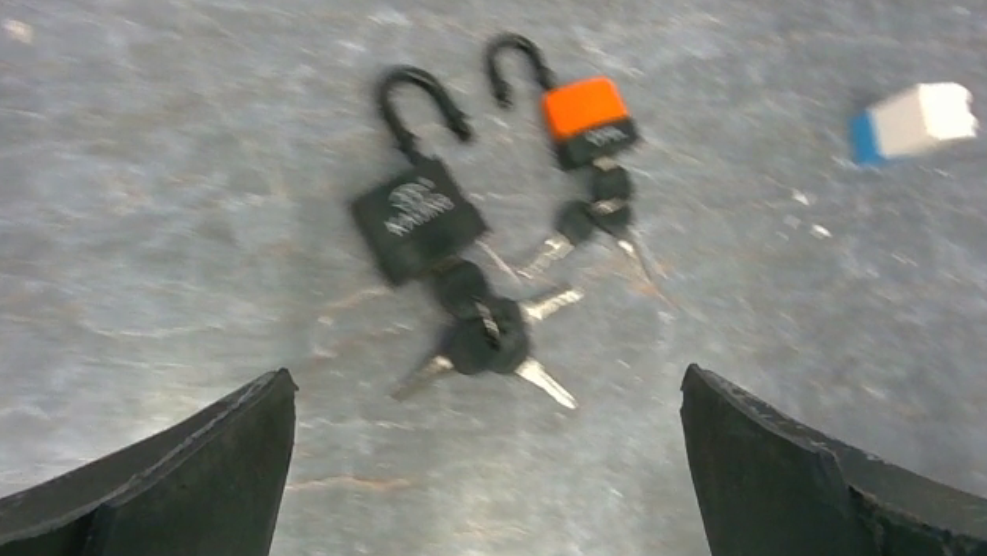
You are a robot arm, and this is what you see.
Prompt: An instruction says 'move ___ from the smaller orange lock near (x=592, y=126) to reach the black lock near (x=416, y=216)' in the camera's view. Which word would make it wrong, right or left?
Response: right

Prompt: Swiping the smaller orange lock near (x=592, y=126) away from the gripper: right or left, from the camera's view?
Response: right

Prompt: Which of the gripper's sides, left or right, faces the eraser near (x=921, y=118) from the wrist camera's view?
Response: right

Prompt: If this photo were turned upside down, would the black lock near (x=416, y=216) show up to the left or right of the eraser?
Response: right

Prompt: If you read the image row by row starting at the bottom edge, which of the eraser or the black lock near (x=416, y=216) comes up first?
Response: the black lock

